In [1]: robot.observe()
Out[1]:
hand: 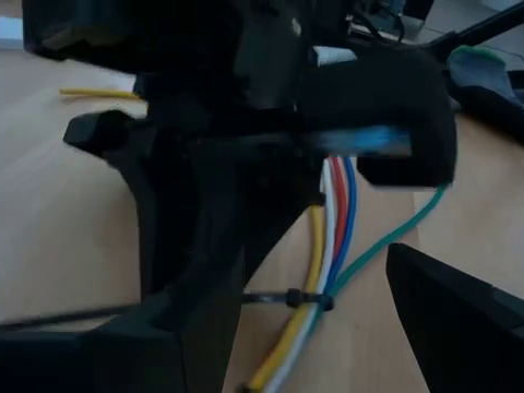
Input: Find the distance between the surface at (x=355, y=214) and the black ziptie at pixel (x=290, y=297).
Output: About 3.5 in
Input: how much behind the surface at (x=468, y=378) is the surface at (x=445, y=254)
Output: About 6.3 in
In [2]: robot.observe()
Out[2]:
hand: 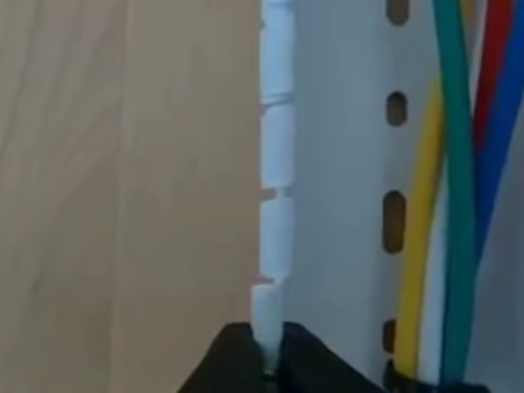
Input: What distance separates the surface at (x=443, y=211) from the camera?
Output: About 5.2 in
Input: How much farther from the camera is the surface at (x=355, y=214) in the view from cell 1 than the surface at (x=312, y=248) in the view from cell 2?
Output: 4.2 in
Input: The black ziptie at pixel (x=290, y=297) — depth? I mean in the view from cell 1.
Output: About 7.0 in
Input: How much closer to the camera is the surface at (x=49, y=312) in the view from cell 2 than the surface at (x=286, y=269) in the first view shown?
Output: 2.4 in
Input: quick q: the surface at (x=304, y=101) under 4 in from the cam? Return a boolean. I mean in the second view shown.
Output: False
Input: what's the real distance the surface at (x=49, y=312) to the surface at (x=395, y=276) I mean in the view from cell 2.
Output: About 3.0 in
